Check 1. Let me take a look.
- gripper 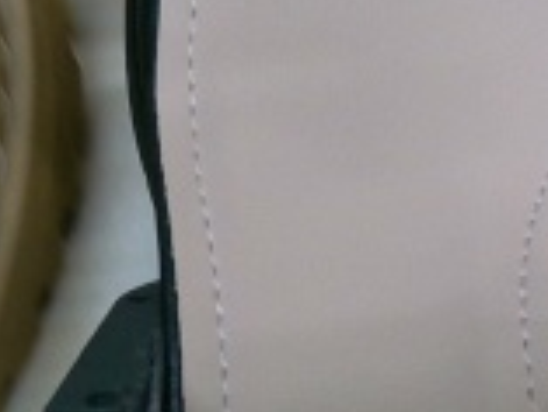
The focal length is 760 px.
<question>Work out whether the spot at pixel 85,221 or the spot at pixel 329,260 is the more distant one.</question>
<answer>spot at pixel 85,221</answer>
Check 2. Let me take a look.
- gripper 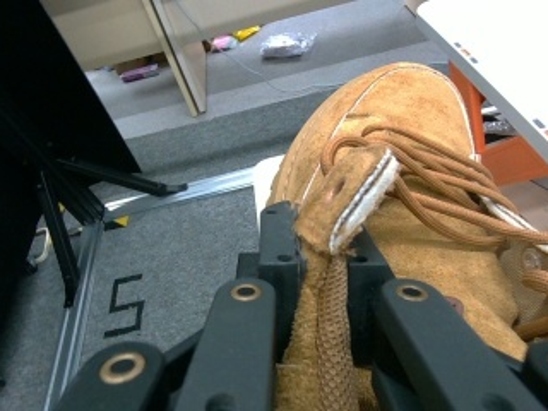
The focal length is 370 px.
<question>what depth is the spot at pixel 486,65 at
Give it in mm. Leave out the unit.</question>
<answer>281</answer>
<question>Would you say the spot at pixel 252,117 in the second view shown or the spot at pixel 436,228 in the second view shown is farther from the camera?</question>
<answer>spot at pixel 252,117 in the second view shown</answer>
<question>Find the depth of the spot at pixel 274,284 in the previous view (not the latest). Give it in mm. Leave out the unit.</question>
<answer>86</answer>
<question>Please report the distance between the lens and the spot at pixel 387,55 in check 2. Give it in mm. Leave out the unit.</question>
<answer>1822</answer>
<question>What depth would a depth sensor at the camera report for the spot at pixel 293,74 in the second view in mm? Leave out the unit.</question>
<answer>1876</answer>
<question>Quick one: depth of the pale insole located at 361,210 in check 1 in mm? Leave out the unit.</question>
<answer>88</answer>
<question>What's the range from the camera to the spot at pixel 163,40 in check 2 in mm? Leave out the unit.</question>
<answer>1523</answer>
